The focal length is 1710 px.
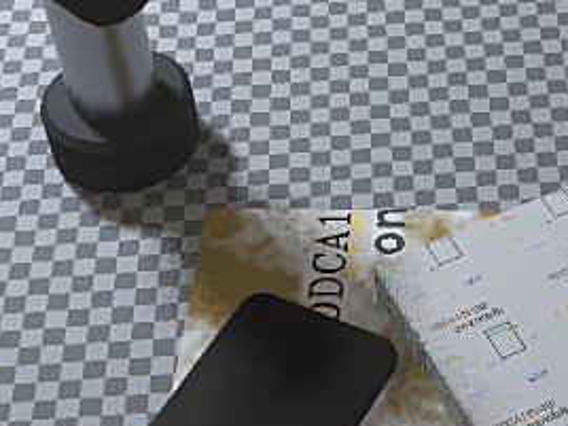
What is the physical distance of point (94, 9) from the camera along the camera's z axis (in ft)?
2.44

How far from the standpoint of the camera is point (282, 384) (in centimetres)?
73.4

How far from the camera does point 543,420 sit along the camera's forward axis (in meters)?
0.69

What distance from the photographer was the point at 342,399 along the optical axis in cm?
72.5
